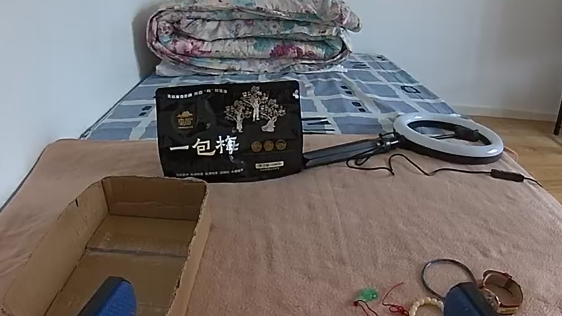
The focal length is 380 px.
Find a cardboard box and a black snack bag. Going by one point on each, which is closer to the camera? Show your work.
Cardboard box: pixel (140, 229), depth ≈ 47.1 cm
Black snack bag: pixel (225, 130), depth ≈ 59.3 cm
Comparison: 47.1 < 59.3
Answer: cardboard box
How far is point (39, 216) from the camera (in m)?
0.489
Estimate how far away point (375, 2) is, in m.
1.643
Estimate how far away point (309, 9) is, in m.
1.175
